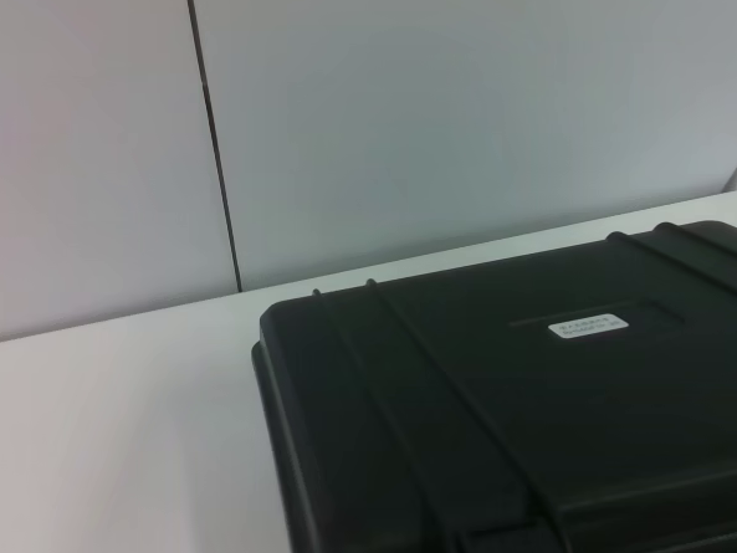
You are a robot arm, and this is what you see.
### am i right that the point at (286, 216) is further from camera than the point at (339, 346)
Write 1 for yes and 0 for no.
1

### Estimate the distance between the camera and the point at (651, 91). (Unit: inches)
About 25.1 inches

### Next: the point at (366, 365) or the point at (261, 198), which is closer to the camera?
The point at (366, 365)

### Is the point at (370, 507) in excess of 20 inches from the lens? Write 1 for yes and 0 for no.
0

